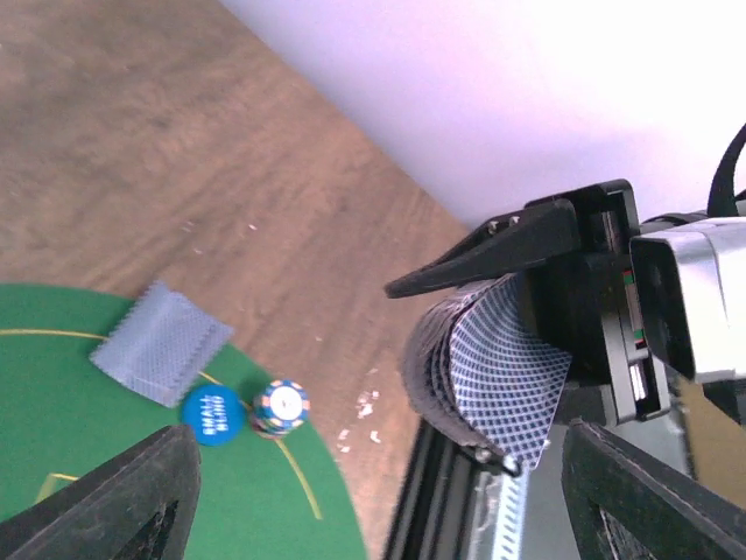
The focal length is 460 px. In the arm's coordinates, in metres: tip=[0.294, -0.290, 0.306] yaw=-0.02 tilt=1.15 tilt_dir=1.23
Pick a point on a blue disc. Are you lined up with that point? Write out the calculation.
Blue disc: at (213, 413)
Going straight down, the gripper lands at: (118, 554)
Offset right in the image ≈ 0.041 m
Offset up in the image ≈ 0.100 m
Image right, in the arm's axes = (cos(yaw), sin(yaw)) = (cos(-0.02), sin(-0.02)) = (1.000, -0.020)
Image up, in the arm's axes = (-sin(yaw), cos(yaw)) = (0.020, 1.000)
Move = offset right * image right + offset up * image up = 0.041 * (1.000, -0.020) + 0.100 * (0.020, 1.000) = (0.043, 0.099) m
Target = tip + move = (0.294, -0.290) + (0.043, 0.099) = (0.337, -0.191) m
Distance to move = sqrt(0.043^2 + 0.099^2) = 0.108 m
Lined up (within 0.02 m)? 0.108 >= 0.02, so no
